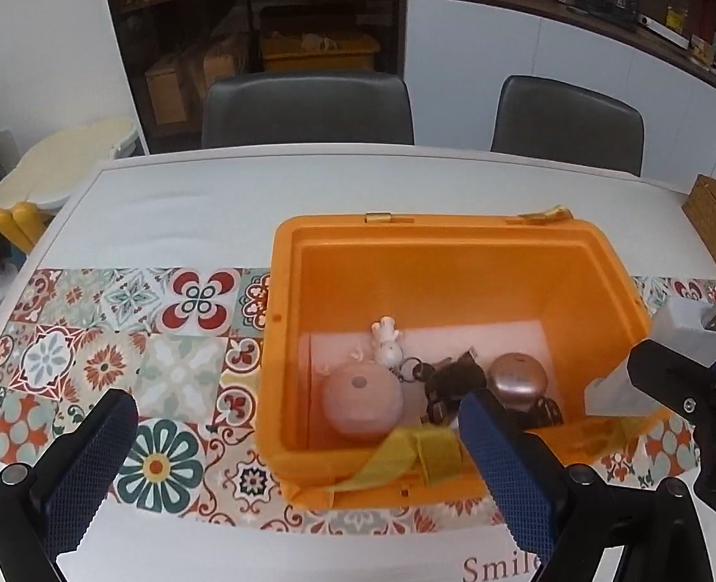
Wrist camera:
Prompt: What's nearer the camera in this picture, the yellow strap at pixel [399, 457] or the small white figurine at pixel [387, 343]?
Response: The nearer one is the yellow strap.

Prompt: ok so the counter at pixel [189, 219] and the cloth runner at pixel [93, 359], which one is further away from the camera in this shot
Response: The counter is the farther one.

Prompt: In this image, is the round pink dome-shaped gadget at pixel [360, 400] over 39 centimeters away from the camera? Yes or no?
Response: No.

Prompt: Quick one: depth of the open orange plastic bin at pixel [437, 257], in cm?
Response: Roughly 32 centimeters from the viewpoint.

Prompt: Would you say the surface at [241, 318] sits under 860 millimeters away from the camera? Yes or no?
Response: Yes.

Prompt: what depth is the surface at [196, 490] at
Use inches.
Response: Roughly 11 inches.

